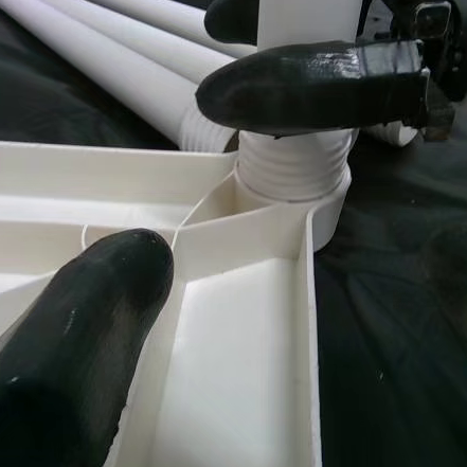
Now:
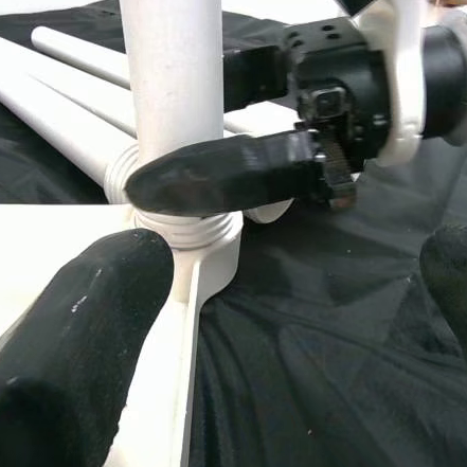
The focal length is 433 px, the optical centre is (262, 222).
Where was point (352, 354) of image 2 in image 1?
[423, 302]
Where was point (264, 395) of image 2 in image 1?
[335, 337]
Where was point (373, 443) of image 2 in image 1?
[449, 388]
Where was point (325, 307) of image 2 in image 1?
[393, 256]
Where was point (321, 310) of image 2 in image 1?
[388, 258]
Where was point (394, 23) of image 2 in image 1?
out of view
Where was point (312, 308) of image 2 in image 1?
[380, 256]
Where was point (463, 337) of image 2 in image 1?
on the gripper
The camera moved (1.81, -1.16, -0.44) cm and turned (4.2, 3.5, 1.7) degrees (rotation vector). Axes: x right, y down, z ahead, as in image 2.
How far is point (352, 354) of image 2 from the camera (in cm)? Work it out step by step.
Match in image 1: (423, 302)
Lens distortion: small
Corrected for the turn = (423, 302) rotated by (-4.2, -3.5, -1.7) degrees = (399, 329)
Disparity in x = 399 - 352 = 47 px
Pixels from centre = 399 - 262 = 137 px
Depth = (focal length * move right - pixels from centre * move ahead) / disparity = (433 * 1.81 - 137 * (-0.44)) / 47 = (783.73 - (-60.28)) / 47 = 844.01 / 47 = 18.0 cm
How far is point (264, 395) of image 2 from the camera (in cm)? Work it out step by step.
Match in image 1: (335, 337)
Lens distortion: small
Corrected for the turn = (335, 337) rotated by (-4.2, -3.5, -1.7) degrees = (313, 369)
Disparity in x = 313 - 264 = 49 px
Pixels from centre = 313 - 262 = 51 px
Depth = (focal length * move right - pixels from centre * move ahead) / disparity = (433 * 1.81 - 51 * (-0.44)) / 49 = (783.73 - (-22.44)) / 49 = 806.17 / 49 = 16.5 cm
